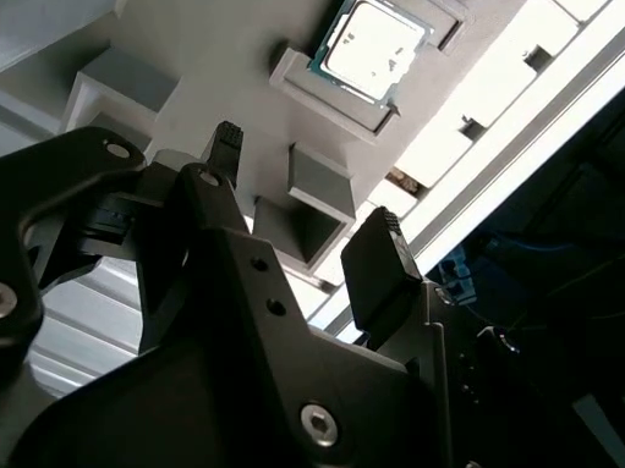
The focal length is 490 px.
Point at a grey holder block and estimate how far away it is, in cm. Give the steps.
Pixel: (312, 92)
Endpoints: (278, 64), (384, 129)
Size in pixels = √((384 − 278)² + (129 − 64)²) = 124 px
Physical size ≈ 5.5 cm
Depth = focal length × physical size ÷ size in pixels = 490 × 5.5 ÷ 124 = 21.7 cm
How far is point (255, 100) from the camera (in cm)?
22.2
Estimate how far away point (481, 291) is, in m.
1.32
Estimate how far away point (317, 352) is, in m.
0.08
